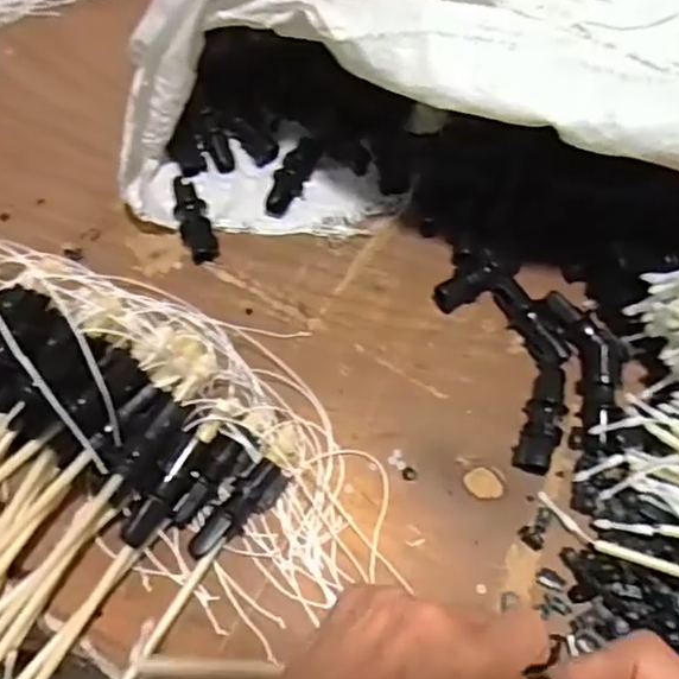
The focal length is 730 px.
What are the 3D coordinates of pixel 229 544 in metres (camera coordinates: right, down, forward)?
(-0.063, 0.117, 0.417)

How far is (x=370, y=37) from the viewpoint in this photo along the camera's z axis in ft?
1.29

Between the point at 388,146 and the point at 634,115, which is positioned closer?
the point at 634,115

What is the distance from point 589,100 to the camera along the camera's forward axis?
36.2 centimetres

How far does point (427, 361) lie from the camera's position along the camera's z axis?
1.583ft

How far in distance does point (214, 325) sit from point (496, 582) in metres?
0.23

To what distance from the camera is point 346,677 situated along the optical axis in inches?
10.30

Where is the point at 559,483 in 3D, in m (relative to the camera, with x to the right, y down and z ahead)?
(0.133, 0.087, 0.441)

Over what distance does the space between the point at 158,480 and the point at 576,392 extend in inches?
10.43

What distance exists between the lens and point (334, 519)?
424 mm

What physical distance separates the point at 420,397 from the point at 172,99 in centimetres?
25.8

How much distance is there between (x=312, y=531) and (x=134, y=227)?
0.26 metres

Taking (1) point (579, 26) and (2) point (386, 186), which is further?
(2) point (386, 186)

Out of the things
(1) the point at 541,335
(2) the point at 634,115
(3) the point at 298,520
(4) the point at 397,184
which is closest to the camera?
(2) the point at 634,115

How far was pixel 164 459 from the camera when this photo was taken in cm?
39.7

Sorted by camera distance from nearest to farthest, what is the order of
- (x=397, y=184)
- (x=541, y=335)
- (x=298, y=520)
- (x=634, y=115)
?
(x=634, y=115)
(x=298, y=520)
(x=541, y=335)
(x=397, y=184)

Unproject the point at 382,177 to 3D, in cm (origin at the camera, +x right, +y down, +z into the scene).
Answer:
(3.2, -12.0, 54.0)

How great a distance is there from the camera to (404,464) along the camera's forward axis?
0.44 meters

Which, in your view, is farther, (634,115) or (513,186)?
(513,186)

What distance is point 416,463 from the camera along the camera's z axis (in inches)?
17.64

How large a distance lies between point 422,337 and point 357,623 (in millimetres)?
245

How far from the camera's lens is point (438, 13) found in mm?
387

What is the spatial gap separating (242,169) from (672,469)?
1.179ft
